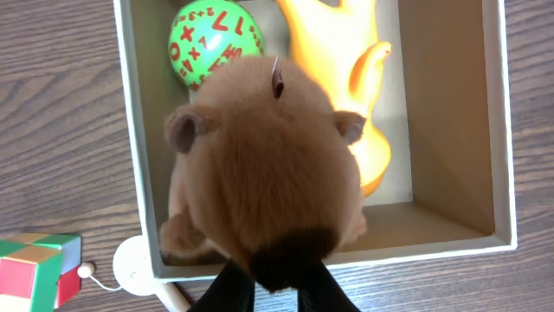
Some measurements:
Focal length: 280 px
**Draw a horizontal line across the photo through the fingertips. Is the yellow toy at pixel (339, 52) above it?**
Yes.

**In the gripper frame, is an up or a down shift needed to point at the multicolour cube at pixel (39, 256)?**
You'd move down.

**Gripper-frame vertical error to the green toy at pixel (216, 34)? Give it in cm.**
The up/down offset of the green toy at pixel (216, 34) from the tool axis, in the gripper's own frame, is 6.4 cm up.

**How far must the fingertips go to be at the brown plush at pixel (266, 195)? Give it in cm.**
I estimate 2.9 cm.

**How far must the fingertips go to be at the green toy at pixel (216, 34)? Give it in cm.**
I estimate 13.5 cm.

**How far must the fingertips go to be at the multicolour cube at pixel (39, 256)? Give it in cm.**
I estimate 20.6 cm.

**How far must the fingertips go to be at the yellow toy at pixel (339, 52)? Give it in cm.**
I estimate 13.1 cm.

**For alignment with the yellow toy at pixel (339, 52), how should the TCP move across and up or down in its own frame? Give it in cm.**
Go 3.9 cm to the right and 5.4 cm up.

